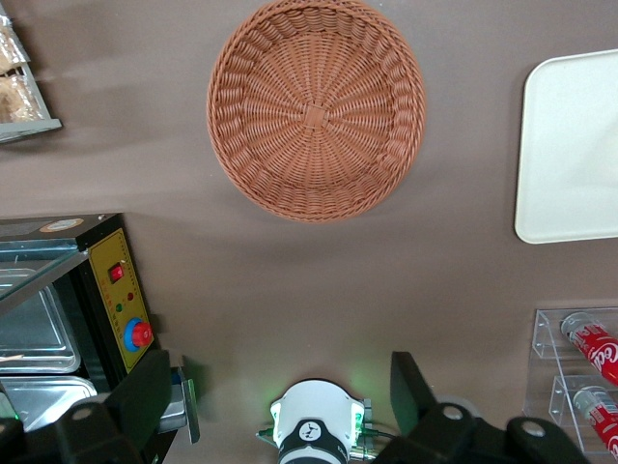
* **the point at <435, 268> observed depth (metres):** 0.62
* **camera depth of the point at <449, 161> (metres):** 0.56
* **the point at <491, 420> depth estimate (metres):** 0.73
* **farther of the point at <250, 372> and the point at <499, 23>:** point at <250, 372>
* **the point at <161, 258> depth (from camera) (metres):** 0.67
